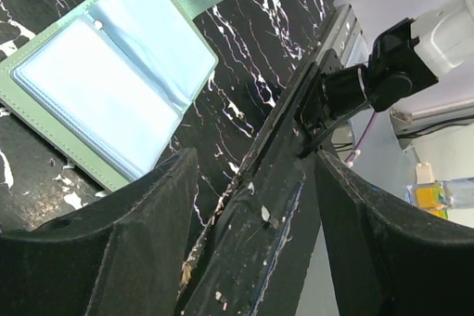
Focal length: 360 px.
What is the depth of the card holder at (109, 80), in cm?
24.2
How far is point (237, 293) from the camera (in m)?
0.29
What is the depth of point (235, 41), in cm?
37.1
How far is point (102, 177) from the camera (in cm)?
21.3
